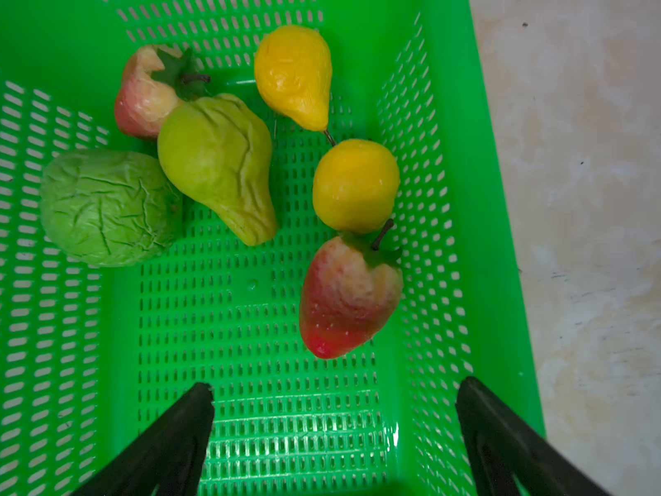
What's the distance between the green basket near (480, 214) and the strawberry near (347, 297) (centimeters)? No need to be exact.
Answer: 7
What's the distance between the spot at pixel (417, 329) and the spot at pixel (62, 410) (centimeters)? No need to be exact.
Answer: 22
What's the distance between the spot at pixel (593, 348) and the spot at pixel (634, 92) (centimeters)? No need to be exact.
Answer: 19
What's the distance between the spot at pixel (297, 96) and the spot at pixel (220, 204) (centimeters)? No need to be exact.
Answer: 8
what is distance of the strawberry near (347, 297) to the camera
Answer in centimeters. No need to be exact.
Answer: 15
Depth of the green basket near (480, 214) from the viewer (centimeters)? No need to be exact.
Answer: 11
